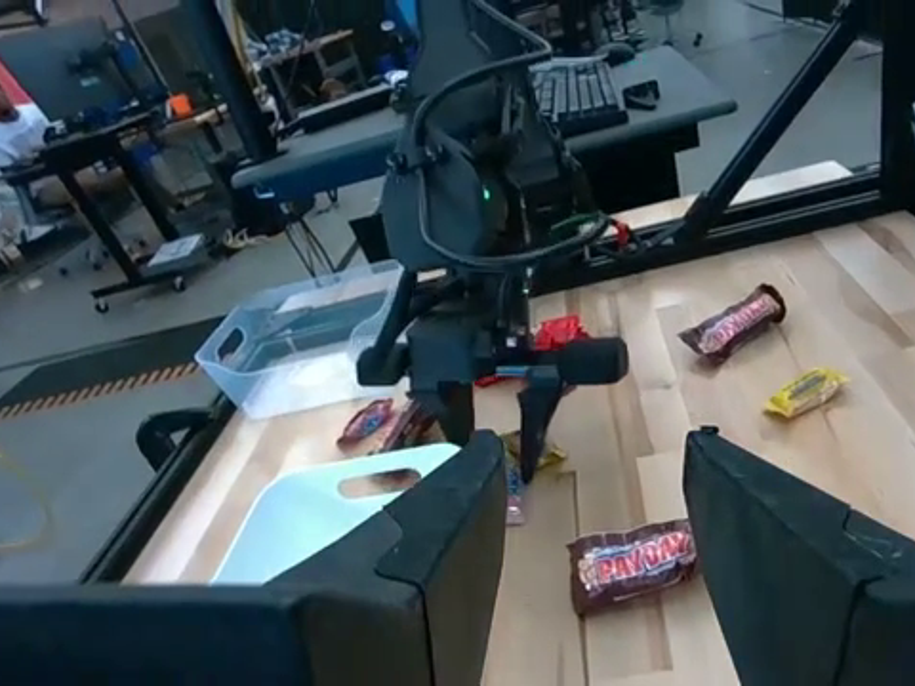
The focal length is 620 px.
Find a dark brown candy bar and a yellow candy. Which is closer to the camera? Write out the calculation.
Dark brown candy bar: pixel (626, 563), depth ≈ 33.8 cm
Yellow candy: pixel (809, 391), depth ≈ 43.2 cm
Comparison: 33.8 < 43.2
Closer: dark brown candy bar
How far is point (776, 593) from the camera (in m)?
0.072
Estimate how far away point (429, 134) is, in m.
0.336
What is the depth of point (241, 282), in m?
3.567
